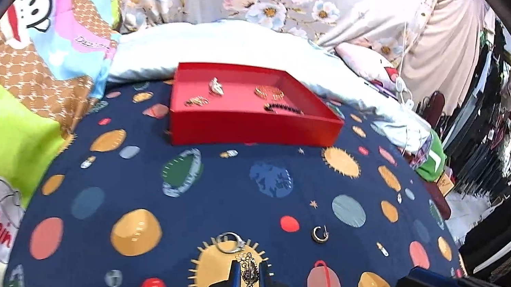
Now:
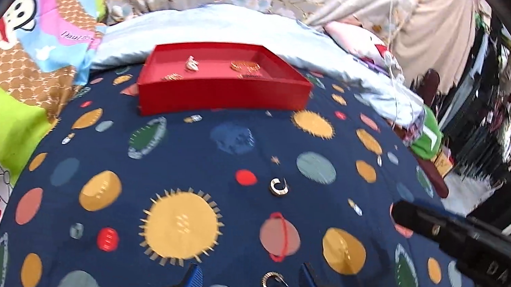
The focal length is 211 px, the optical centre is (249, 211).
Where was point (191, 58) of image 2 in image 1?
[216, 80]
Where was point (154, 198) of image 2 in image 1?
[202, 246]
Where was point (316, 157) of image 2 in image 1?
[348, 200]
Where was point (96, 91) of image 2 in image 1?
[114, 108]
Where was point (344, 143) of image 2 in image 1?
[369, 182]
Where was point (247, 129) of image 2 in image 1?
[285, 170]
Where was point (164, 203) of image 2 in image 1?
[213, 252]
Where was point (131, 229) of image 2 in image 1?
[178, 279]
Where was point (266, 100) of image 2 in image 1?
[299, 136]
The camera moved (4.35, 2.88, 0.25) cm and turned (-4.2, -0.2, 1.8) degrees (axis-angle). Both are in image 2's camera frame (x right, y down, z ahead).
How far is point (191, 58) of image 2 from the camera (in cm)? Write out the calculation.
In image 1: (216, 80)
Lens distortion: too large to triangulate
Depth ~ 33.5 cm
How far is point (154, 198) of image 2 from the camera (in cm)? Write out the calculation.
In image 1: (202, 246)
Lens distortion: too large to triangulate
Depth ~ 17.2 cm
